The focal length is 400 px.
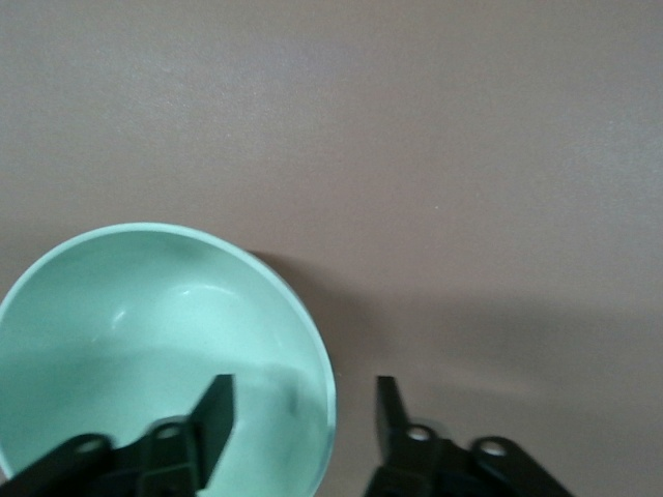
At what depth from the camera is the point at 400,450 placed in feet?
0.35

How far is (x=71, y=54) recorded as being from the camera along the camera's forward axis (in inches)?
7.64

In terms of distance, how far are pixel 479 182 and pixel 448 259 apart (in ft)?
0.13

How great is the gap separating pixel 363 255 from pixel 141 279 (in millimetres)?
102

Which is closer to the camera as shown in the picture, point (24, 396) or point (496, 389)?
point (24, 396)

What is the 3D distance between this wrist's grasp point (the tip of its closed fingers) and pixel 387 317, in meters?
0.06

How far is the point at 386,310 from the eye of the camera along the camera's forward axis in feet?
0.64

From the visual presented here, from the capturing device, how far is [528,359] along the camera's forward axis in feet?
0.64

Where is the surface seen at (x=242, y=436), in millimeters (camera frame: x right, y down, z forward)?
(-44, 89, 191)

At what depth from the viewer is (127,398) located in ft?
0.63

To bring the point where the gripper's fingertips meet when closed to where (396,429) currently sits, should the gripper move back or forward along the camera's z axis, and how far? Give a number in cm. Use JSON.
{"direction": "back", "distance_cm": 4.5}

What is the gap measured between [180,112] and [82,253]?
0.08 meters

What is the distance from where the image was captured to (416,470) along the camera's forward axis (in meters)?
0.09

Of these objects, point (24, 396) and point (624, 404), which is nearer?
point (24, 396)

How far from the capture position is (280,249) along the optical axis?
0.645 feet

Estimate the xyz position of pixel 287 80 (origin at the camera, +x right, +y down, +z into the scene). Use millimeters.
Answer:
(-22, -80, 189)

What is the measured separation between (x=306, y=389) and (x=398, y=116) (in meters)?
0.13

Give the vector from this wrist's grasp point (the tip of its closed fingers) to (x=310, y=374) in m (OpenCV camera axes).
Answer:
(0.000, -0.005, 0.013)

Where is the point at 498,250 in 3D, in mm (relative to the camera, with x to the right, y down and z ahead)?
(78, 0, 190)

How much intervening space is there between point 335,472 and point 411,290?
0.10 meters

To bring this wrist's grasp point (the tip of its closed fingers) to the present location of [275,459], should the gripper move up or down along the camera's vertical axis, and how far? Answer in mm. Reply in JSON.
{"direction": "down", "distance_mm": 33}

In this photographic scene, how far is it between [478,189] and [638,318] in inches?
3.87

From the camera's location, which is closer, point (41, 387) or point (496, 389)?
point (41, 387)

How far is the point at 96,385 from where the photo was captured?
0.602 feet

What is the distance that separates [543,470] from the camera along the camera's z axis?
97 mm
